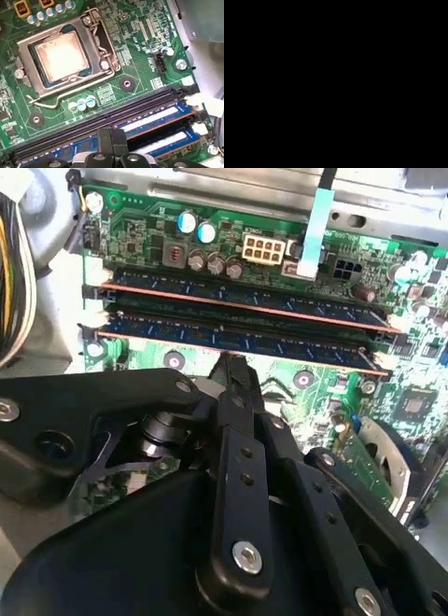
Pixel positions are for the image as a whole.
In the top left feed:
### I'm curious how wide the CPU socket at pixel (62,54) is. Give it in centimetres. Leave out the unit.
5.1

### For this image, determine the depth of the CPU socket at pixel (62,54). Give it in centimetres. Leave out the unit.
20.4

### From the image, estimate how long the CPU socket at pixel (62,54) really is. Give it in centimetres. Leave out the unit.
7.3

